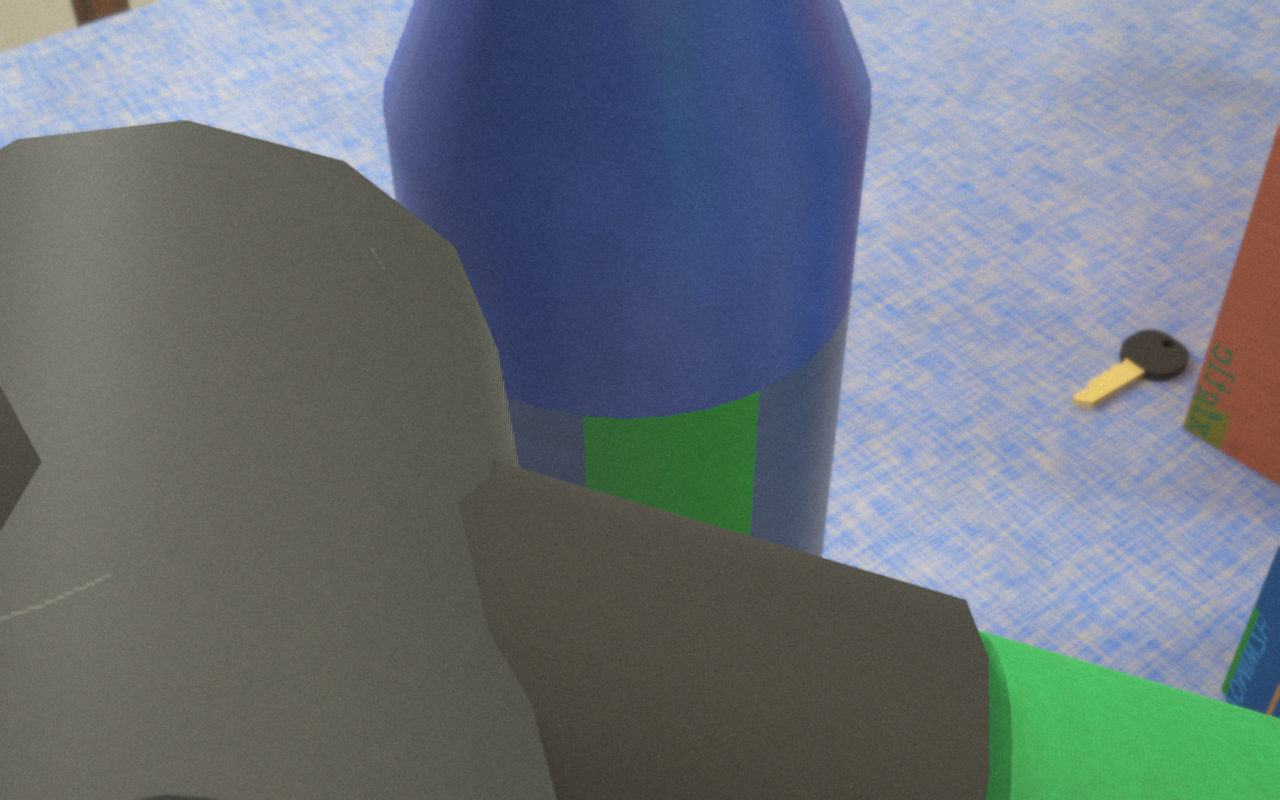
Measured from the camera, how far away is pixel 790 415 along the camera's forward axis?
26.3 centimetres

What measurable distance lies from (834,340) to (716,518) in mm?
35

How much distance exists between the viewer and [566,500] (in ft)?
0.481

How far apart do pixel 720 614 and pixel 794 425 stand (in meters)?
0.131

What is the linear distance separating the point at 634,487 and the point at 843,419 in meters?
0.213

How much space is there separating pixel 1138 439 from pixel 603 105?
0.934ft

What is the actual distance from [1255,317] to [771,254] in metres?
0.234

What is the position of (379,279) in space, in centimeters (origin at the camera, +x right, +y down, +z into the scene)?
(-2.5, -1.1, 15.2)

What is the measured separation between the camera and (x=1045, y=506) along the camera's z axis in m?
0.439

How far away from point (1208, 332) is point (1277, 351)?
2.75 inches

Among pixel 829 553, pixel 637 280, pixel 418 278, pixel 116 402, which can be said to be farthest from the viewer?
pixel 829 553

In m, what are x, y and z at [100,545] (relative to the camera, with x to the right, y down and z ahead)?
(-0.039, 0.010, 0.116)

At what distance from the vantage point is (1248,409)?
438mm

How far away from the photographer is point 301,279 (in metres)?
0.145

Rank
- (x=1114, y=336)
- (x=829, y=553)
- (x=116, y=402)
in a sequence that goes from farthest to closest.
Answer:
(x=1114, y=336), (x=829, y=553), (x=116, y=402)

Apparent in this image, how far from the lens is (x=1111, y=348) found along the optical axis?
1.593 ft

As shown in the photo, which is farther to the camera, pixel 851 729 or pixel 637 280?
pixel 637 280

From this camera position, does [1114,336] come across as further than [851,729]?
Yes

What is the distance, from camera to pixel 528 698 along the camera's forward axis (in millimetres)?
129

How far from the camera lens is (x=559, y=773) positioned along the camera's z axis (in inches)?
5.01

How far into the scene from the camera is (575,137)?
0.220m

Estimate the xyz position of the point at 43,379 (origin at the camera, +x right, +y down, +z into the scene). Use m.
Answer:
(-0.048, -0.002, 0.129)
